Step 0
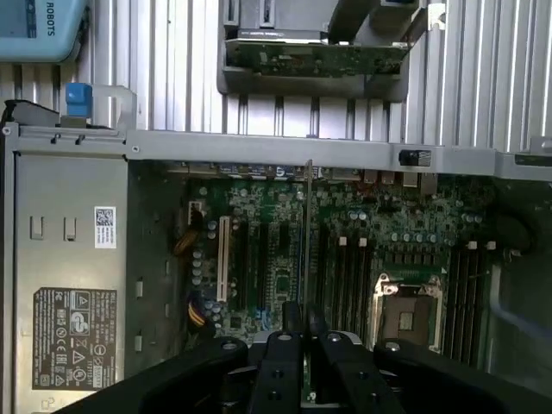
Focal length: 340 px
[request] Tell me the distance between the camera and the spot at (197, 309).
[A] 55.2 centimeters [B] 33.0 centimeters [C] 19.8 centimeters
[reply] [B]
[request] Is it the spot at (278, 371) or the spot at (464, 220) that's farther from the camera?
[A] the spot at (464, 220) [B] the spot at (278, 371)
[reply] [A]
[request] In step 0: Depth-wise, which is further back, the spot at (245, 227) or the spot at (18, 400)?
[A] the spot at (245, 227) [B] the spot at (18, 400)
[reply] [A]
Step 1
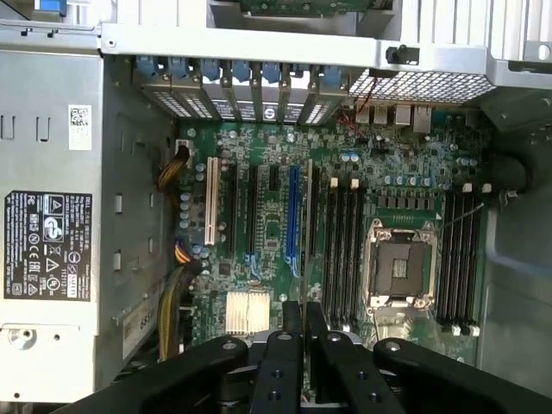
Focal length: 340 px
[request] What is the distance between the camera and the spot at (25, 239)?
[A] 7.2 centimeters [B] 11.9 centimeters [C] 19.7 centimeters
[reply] [C]
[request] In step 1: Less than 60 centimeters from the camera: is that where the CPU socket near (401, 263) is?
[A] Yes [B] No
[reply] [A]
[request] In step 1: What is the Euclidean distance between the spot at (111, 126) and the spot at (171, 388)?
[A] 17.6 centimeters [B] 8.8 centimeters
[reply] [A]
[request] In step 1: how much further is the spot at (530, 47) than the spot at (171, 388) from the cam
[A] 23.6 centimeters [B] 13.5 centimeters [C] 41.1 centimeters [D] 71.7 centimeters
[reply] [B]
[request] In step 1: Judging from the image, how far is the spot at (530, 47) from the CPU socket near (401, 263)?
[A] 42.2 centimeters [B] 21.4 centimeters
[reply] [B]
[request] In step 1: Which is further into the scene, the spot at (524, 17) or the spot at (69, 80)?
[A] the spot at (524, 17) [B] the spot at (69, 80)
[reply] [A]
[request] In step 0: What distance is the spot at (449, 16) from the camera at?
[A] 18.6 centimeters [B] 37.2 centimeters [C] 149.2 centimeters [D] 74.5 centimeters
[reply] [B]
